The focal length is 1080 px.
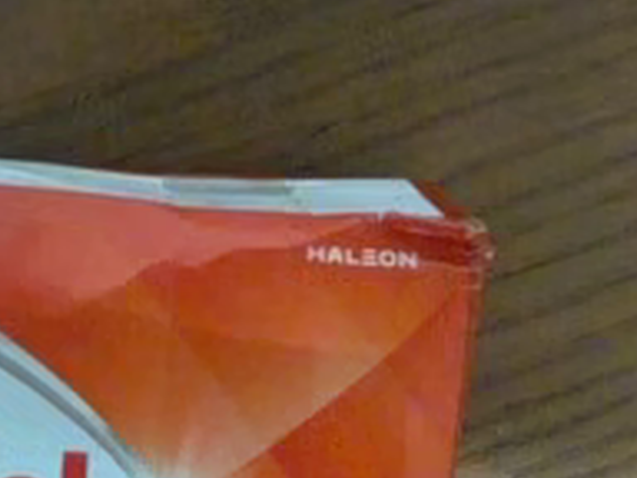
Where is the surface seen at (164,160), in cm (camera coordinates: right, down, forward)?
(-1.7, -0.9, 11.8)

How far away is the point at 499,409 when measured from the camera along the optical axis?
125 mm

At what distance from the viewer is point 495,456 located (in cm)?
12.6

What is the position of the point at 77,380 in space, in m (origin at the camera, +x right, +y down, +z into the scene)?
(-0.020, 0.011, 0.086)

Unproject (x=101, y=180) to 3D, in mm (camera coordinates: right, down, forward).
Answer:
(-20, -5, 96)

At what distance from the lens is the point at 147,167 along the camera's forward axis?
118 millimetres

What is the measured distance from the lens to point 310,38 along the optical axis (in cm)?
11.9

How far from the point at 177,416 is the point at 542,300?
0.169 ft

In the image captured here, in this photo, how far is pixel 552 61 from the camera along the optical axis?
124mm

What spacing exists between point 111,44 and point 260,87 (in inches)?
0.66

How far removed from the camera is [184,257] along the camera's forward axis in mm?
89

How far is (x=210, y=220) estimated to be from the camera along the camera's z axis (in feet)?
0.297

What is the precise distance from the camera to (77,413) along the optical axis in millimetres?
86

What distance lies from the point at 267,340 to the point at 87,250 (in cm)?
1.6

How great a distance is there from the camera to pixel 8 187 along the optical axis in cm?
8.7
